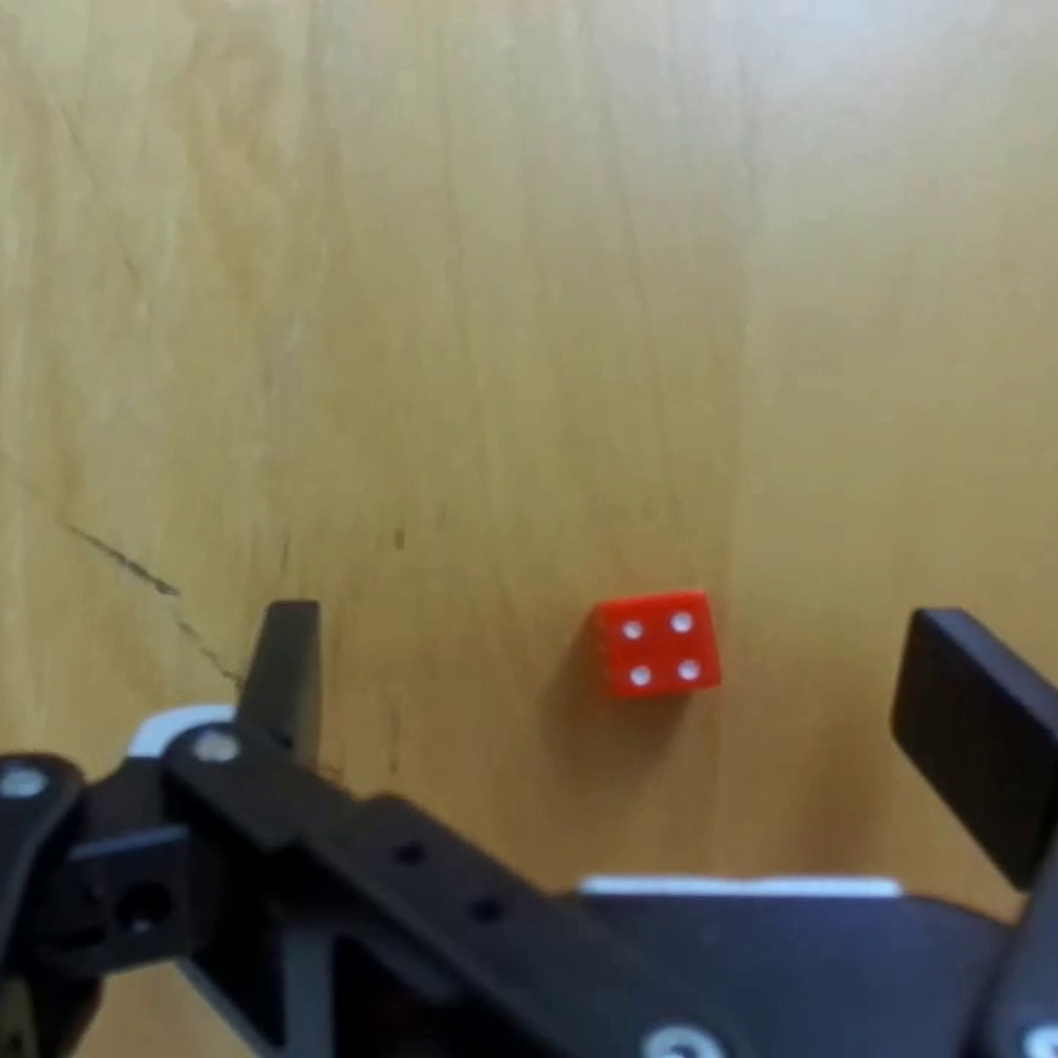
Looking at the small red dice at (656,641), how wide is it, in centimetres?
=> 1.7 centimetres
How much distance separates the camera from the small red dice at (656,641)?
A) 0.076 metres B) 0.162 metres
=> B)
